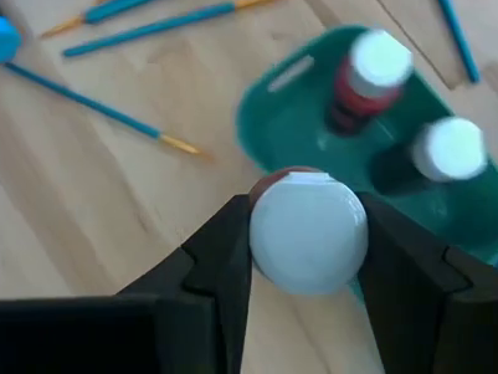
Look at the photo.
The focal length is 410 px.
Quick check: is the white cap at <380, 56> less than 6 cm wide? yes
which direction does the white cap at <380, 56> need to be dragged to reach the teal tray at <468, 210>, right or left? right
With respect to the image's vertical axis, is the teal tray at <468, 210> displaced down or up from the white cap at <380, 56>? down
